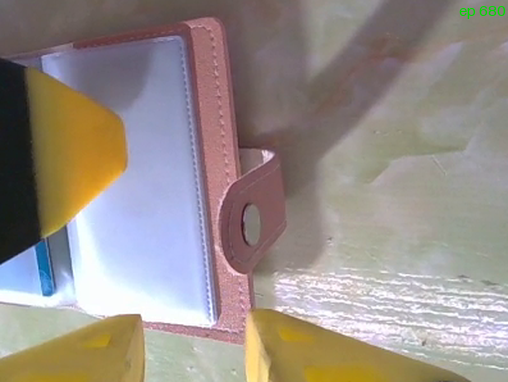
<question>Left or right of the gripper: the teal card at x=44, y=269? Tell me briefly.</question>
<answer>Left, no doubt.</answer>
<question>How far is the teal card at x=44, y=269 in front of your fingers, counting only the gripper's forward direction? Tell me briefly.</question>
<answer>Approximately 8.3 cm.</answer>
